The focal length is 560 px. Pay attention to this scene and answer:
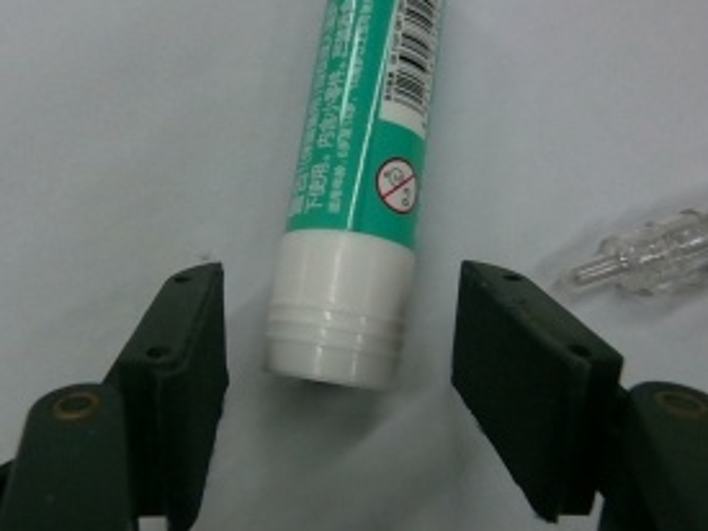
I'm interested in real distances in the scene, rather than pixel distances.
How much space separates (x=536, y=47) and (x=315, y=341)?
0.089 m

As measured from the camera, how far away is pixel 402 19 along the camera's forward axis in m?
0.107

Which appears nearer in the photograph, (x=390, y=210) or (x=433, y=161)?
(x=390, y=210)

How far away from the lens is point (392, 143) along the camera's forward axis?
102 mm

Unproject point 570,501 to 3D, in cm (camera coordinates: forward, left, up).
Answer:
(7.3, -2.7, -3.0)

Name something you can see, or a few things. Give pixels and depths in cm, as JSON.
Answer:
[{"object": "glue stick", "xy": [356, 150], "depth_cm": 10.1}, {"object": "cap", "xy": [333, 310], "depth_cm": 9.5}]

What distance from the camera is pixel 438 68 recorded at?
132 mm

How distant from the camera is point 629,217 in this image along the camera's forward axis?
4.96 inches

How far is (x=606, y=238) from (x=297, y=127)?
0.071 metres

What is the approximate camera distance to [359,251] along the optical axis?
98 mm

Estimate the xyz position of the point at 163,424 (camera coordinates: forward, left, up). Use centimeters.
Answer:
(6.4, 2.3, -1.9)

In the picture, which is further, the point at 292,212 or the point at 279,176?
the point at 279,176

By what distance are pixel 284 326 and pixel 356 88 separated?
0.045 meters

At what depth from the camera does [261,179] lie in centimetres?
12.4

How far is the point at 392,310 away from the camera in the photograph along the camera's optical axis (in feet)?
0.328

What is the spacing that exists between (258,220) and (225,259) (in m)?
0.011

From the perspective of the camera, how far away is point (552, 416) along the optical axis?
0.072 meters
